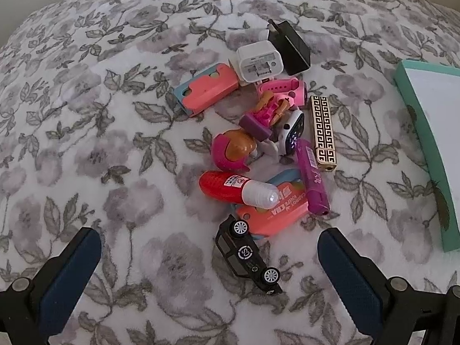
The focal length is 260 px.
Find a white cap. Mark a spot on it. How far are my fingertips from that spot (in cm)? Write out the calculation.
Where the fingertips would meet: at (207, 223), depth ≈ 13.1 cm
White cap: at (259, 194), depth ≈ 18.1 cm
Ahead = object depth − fingertip depth = 18.1 − 13.1 = 5.0 cm
Right of the fingertips ≈ 3.7 cm
Down from the fingertips ≈ -0.7 cm
Total distance = √(ahead² + right² + down²) = √(5.0² + 3.7² + (-0.7)²) = 6.3 cm
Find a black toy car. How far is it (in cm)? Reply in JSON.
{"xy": [235, 245], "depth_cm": 18.4}
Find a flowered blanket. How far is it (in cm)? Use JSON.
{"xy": [71, 132], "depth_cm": 30.0}
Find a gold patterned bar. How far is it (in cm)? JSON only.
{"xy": [319, 106], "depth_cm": 24.4}
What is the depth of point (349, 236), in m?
0.20
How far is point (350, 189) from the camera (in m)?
0.21
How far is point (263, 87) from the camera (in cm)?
25.6
